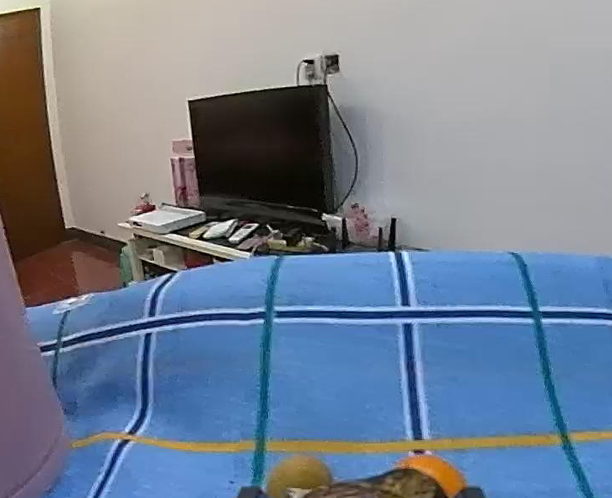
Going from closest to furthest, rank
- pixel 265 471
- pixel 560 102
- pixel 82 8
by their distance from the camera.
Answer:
pixel 265 471, pixel 560 102, pixel 82 8

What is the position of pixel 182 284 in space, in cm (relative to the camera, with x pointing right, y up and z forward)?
(-8.0, -2.1, 32.9)

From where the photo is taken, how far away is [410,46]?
151.7 cm

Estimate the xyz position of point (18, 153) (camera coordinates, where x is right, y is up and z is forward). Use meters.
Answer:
(-2.370, 0.917, 3.795)

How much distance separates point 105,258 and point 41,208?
990mm

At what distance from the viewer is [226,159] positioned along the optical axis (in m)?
2.073

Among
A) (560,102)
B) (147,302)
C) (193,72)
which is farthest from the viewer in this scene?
(193,72)

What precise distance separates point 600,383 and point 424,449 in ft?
0.377

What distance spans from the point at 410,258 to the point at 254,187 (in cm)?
170.5

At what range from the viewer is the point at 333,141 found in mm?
1828

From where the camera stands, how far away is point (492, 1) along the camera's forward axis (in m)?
1.285

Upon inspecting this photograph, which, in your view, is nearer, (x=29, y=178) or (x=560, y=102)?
(x=560, y=102)

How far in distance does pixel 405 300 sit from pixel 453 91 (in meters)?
1.315

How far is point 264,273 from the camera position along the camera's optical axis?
326 millimetres

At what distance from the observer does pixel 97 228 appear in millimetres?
3732

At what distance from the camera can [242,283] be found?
32.1cm

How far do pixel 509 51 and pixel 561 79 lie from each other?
0.561 feet

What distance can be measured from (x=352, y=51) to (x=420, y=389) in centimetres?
161.8

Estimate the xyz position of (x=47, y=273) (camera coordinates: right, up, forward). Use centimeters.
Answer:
(-189.0, -8.4, 345.7)

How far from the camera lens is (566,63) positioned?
1.179 metres

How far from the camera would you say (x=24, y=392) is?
0.750 feet

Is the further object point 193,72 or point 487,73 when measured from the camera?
point 193,72

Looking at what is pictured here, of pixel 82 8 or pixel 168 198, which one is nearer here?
pixel 168 198
